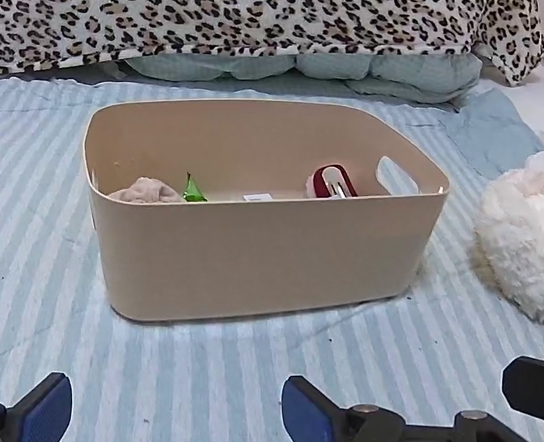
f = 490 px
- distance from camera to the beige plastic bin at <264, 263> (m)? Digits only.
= 0.361
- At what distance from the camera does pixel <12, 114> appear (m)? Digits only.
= 0.649
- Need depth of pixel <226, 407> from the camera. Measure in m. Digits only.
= 0.322
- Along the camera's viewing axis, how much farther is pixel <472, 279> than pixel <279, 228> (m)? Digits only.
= 0.144
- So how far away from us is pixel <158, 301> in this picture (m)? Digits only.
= 0.360
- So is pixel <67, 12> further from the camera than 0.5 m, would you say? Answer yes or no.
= Yes
